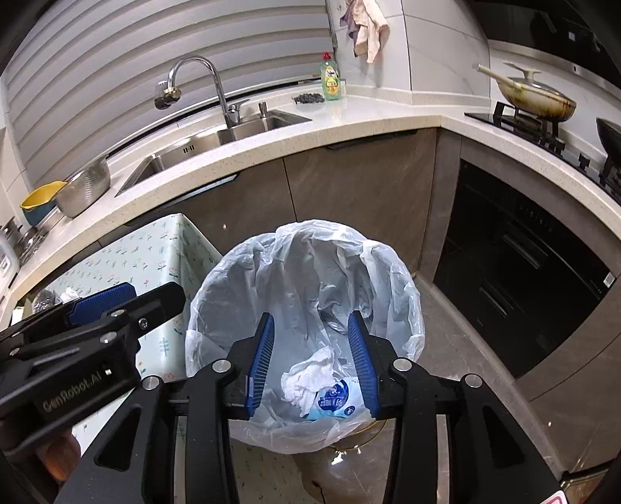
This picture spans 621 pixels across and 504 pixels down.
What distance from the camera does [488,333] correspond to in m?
0.72

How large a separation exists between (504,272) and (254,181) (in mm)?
773

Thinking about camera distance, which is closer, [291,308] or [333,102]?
[291,308]

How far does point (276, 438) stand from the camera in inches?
5.74

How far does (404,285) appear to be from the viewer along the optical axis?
23.5 centimetres

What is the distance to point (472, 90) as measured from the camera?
27.86 inches

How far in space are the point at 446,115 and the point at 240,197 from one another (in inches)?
25.27

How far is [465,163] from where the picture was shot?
59.5 centimetres

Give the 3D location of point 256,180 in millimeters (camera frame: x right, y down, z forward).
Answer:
(-123, -164, 532)

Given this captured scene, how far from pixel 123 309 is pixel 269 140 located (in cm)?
49.1

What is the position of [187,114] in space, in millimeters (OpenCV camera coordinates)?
(-530, -601, 837)

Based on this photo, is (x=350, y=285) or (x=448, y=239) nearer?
(x=350, y=285)

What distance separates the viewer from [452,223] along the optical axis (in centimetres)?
76.3

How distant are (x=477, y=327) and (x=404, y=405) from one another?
1.00 m

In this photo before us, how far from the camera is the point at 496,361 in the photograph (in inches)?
27.04

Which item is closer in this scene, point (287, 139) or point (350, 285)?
point (350, 285)

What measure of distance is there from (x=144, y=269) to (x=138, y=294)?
0.06m

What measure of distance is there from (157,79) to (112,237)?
2.440 feet

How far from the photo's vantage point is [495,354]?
0.69m

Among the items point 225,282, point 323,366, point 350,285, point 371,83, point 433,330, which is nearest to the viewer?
point 225,282

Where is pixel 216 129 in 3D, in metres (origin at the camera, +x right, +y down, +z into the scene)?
(-0.374, -0.492, 0.834)

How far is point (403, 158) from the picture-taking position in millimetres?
649

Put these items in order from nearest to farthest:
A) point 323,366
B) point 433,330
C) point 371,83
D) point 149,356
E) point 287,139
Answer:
point 149,356
point 323,366
point 287,139
point 371,83
point 433,330
